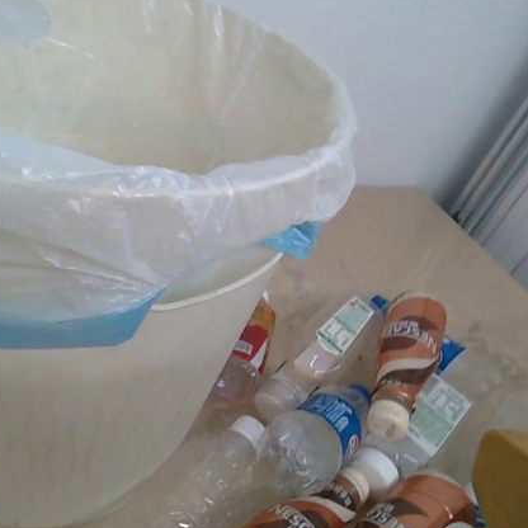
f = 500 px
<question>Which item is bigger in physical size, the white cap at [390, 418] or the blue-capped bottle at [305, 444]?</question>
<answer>The blue-capped bottle</answer>
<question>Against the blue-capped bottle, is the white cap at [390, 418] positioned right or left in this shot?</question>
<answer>Right</answer>
